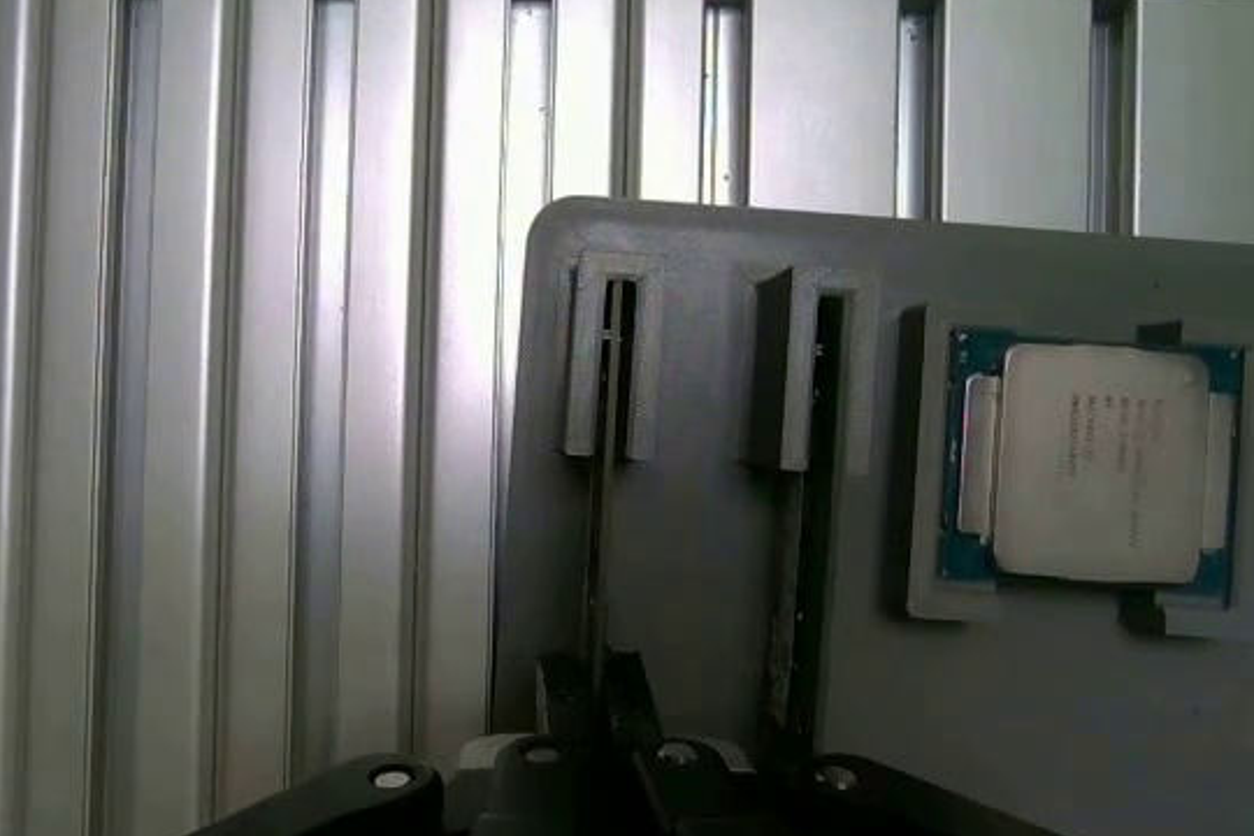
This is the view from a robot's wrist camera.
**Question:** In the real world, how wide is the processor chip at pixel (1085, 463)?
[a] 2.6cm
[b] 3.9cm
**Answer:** b

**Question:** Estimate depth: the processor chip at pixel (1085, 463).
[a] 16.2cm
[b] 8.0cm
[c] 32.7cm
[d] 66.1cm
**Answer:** a

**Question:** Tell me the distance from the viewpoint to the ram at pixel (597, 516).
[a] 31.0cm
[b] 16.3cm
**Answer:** b

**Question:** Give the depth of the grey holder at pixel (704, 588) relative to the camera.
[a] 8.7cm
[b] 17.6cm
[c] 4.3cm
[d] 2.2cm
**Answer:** b

